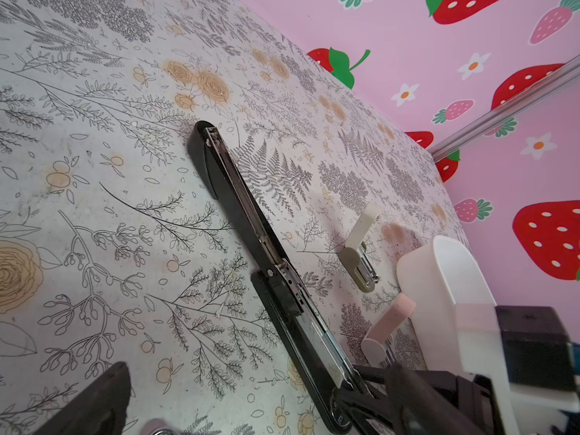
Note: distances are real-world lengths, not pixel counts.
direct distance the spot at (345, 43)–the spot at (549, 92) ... 55.7 cm
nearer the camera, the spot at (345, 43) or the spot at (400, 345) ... the spot at (400, 345)
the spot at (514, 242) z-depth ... 73.0 cm
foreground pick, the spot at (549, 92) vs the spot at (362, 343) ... the spot at (362, 343)
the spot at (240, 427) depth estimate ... 18.1 cm
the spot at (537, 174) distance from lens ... 73.2 cm
